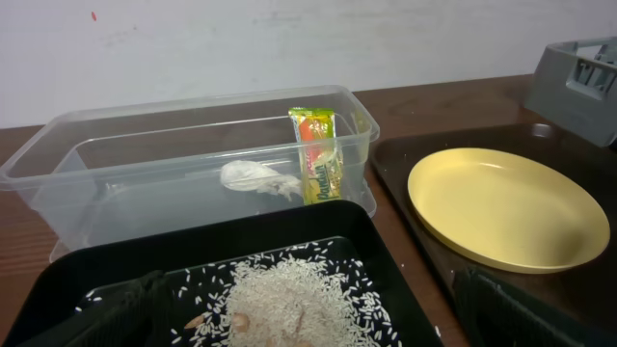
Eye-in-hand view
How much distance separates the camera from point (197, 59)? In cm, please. 52.5 cm.
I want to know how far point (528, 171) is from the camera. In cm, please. 36.2 cm.
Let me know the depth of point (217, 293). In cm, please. 26.0 cm.
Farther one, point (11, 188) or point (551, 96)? Point (551, 96).
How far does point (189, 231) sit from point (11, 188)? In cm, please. 13.1 cm.
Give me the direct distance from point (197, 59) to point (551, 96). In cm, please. 57.8 cm.
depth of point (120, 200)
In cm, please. 26.3 cm.
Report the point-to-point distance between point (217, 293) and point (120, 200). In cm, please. 11.3 cm.
